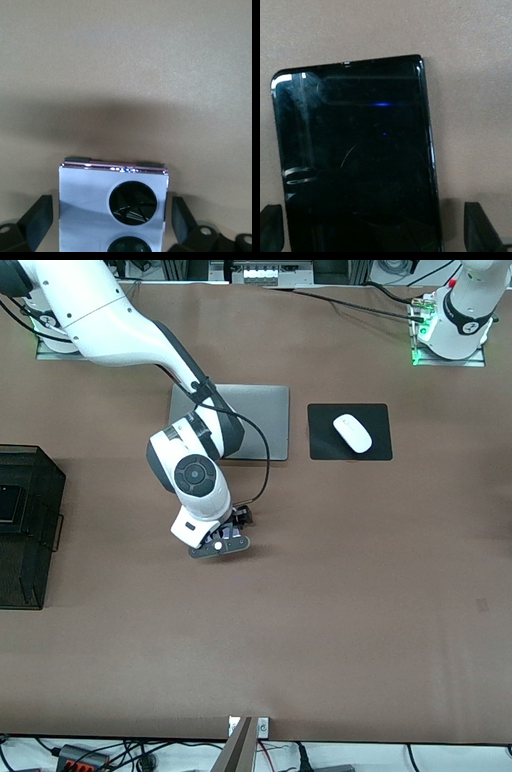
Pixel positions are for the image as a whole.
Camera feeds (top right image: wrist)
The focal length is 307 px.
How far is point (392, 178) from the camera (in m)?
0.138
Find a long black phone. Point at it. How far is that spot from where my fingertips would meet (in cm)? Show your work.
Where the fingertips would meet: at (375, 209), depth ≈ 16.4 cm
Long black phone: at (358, 170), depth ≈ 13.8 cm
Forward = object depth - fingertip depth = 13.8 - 16.4 = -2.6 cm
Right of the fingertips ≈ -0.6 cm
Down from the fingertips ≈ -2.8 cm
Straight-line distance = √(forward² + right² + down²) = √((-2.6)² + (-0.6)² + (-2.8)²) = 3.9 cm
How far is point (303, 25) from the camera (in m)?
0.145
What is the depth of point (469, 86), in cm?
14.9
